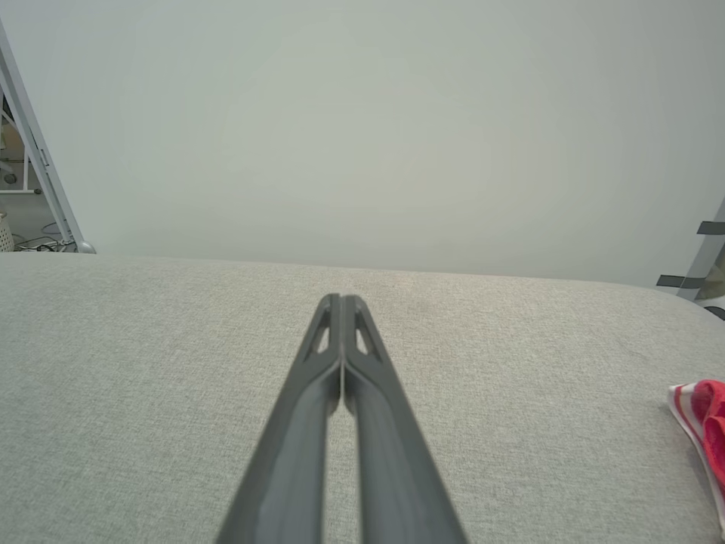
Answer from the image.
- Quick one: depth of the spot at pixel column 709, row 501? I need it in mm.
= 227
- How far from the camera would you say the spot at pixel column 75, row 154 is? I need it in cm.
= 68.8
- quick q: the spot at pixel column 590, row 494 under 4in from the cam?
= no
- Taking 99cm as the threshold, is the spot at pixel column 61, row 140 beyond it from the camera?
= no
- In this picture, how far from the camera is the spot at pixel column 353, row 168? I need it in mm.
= 609
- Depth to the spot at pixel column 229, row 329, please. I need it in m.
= 0.341
